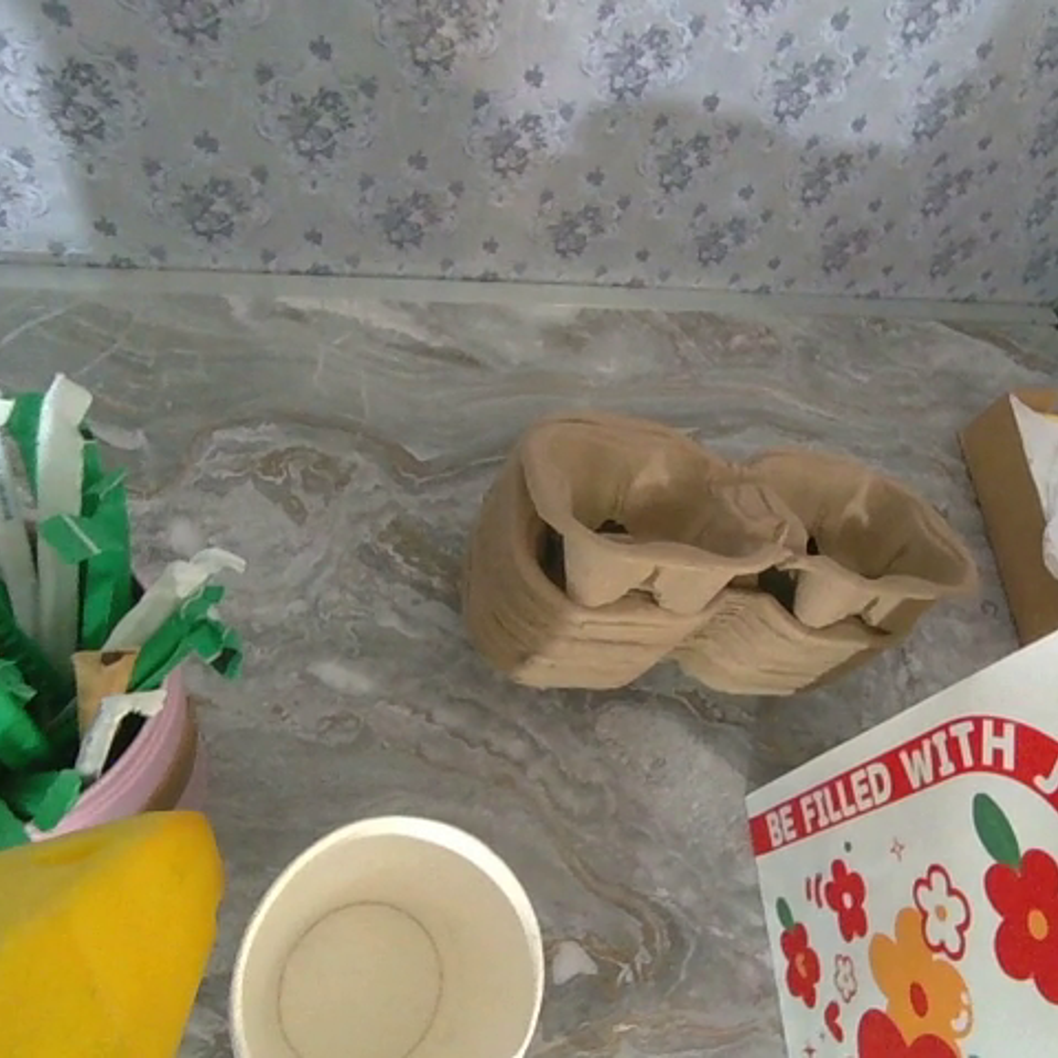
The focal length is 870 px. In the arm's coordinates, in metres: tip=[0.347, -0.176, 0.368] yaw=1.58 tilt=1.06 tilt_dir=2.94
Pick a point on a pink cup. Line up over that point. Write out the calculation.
Pink cup: at (133, 781)
Going straight down, the gripper lands at: (381, 1017)
Offset right in the image: about -0.093 m
Offset up in the image: about 0.058 m
Image right, in the arm's axes = (cos(yaw), sin(yaw)) = (cos(1.58), sin(1.58)) = (-0.009, 1.000)
Image up, in the arm's axes = (-sin(yaw), cos(yaw)) = (-1.000, -0.009)
Move = offset right * image right + offset up * image up = -0.093 * (-0.009, 1.000) + 0.058 * (-1.000, -0.009) = (-0.057, -0.094) m
Target = tip + move = (0.347, -0.176) + (-0.057, -0.094) = (0.290, -0.270) m
Distance to move = sqrt((-0.057)^2 + (-0.094)^2) = 0.110 m
Lined up already (within 0.02 m)? 0.110 >= 0.02, so no
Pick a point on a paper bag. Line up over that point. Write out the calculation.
Paper bag: at (918, 849)
Going straight down, the gripper lands at: (381, 1017)
Offset right in the image: about 0.192 m
Offset up in the image: about 0.058 m
Image right, in the arm's axes = (cos(yaw), sin(yaw)) = (cos(1.58), sin(1.58)) = (-0.009, 1.000)
Image up, in the arm's axes = (-sin(yaw), cos(yaw)) = (-1.000, -0.009)
Move = offset right * image right + offset up * image up = 0.192 * (-0.009, 1.000) + 0.058 * (-1.000, -0.009) = (-0.060, 0.191) m
Target = tip + move = (0.347, -0.176) + (-0.060, 0.191) = (0.287, 0.015) m
Distance to move = sqrt((-0.060)^2 + 0.191^2) = 0.200 m
Lined up already (within 0.02 m)? 0.200 >= 0.02, so no
